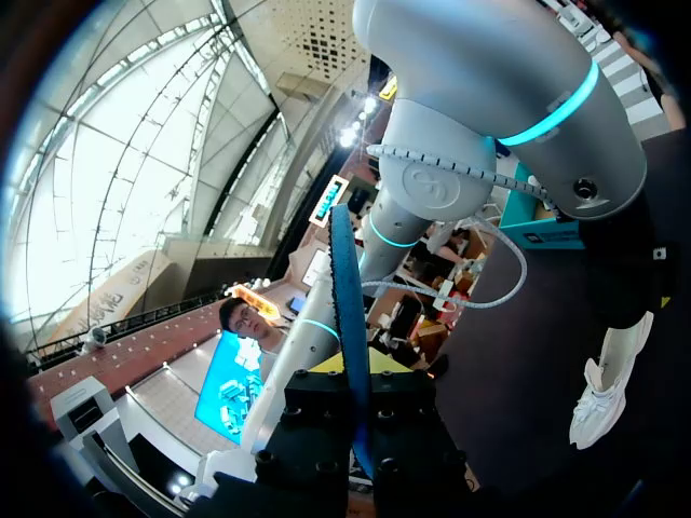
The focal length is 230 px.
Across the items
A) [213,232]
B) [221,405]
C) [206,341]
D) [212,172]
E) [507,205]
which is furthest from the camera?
[213,232]

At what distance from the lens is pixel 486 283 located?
80.1 centimetres

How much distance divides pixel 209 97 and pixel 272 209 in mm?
4001

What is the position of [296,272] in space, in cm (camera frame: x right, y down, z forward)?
(-218.0, 23.0, 742.2)

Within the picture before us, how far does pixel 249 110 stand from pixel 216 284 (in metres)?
4.658

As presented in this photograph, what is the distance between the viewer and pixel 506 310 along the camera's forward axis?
0.617m

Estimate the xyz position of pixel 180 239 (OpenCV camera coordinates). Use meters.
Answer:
(-4.065, -0.600, 3.913)

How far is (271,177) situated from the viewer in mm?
5937

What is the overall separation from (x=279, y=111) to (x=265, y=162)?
154.2cm

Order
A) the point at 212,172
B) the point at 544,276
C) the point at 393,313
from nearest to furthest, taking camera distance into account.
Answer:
the point at 544,276 < the point at 393,313 < the point at 212,172

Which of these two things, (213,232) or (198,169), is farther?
(213,232)

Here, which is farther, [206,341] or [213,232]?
[213,232]

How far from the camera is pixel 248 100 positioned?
387.6 cm

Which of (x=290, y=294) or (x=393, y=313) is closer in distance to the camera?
(x=393, y=313)

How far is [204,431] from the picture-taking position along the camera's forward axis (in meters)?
1.409

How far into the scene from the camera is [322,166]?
23.010ft

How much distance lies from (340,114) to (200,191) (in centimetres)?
448.1

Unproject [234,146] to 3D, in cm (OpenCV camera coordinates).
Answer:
(-308.8, -291.7, 436.8)

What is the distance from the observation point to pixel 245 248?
6.201 meters

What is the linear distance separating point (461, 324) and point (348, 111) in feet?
22.964

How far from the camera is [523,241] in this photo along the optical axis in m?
0.589

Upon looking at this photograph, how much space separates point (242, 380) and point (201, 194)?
4797mm

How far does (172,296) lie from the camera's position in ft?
12.617
